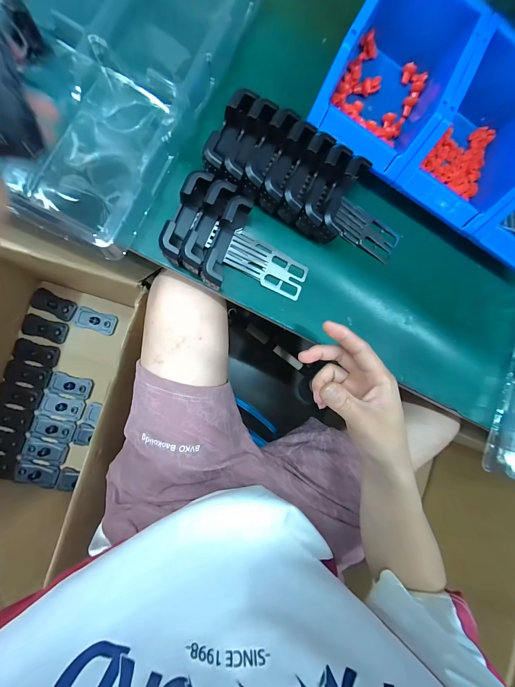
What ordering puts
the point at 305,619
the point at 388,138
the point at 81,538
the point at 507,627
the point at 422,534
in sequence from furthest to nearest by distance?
the point at 507,627, the point at 81,538, the point at 388,138, the point at 422,534, the point at 305,619

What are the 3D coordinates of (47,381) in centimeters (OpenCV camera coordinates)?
(-59.9, 10.9, 73.1)

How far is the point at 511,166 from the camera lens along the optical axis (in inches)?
12.07

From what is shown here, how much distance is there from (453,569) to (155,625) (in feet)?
2.842

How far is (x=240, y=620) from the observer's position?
0.238m

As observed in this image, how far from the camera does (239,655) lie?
21.5cm

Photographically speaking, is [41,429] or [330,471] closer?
[330,471]

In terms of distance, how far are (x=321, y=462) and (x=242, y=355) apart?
0.622m

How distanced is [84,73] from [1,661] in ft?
1.559

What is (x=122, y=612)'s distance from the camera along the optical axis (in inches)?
7.66

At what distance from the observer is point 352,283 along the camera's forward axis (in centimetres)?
32.5

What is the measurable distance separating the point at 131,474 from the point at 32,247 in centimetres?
39.8

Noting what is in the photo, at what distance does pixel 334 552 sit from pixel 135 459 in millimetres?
336

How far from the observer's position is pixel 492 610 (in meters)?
0.625

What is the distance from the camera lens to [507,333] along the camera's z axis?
372mm

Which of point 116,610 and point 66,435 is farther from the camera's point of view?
point 66,435

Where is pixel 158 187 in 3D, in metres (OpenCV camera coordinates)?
(-0.108, -0.170, 0.279)

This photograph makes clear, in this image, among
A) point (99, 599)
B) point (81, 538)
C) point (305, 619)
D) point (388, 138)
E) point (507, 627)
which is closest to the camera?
point (99, 599)

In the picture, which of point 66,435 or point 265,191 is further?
point 66,435

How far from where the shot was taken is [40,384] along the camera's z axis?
2.382 ft

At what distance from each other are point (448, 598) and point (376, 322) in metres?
0.314

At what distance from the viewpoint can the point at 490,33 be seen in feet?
0.880

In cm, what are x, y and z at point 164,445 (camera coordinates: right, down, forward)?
(-12.7, 14.0, 35.1)
